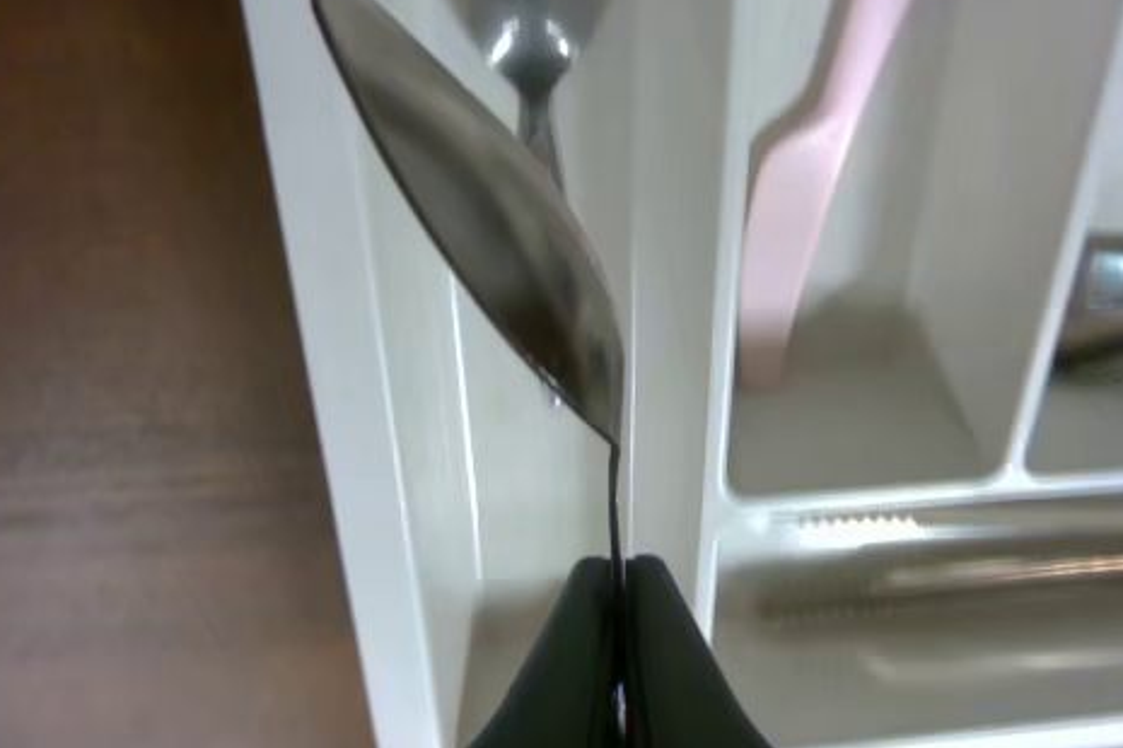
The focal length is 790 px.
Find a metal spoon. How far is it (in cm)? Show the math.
Location: (532, 20)
Endpoints: (496, 69), (589, 29)
Size in pixels = sqrt((589 - 496)^2 + (69 - 29)^2) = 101 px
Actual size: about 2.5 cm
Depth = focal length * actual size / size in pixels = 790 * 2.5 / 101 = 19.6 cm
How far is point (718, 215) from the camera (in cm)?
17.6
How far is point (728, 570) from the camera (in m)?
0.271
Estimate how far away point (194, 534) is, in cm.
24.5
